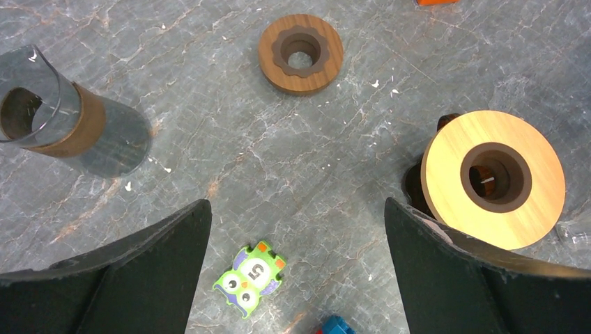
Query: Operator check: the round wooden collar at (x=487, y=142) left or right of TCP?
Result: Right
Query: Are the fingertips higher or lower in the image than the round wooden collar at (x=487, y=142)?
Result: Lower
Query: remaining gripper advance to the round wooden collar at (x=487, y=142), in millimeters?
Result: 99 mm
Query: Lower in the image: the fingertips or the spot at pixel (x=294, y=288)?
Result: The spot at pixel (x=294, y=288)
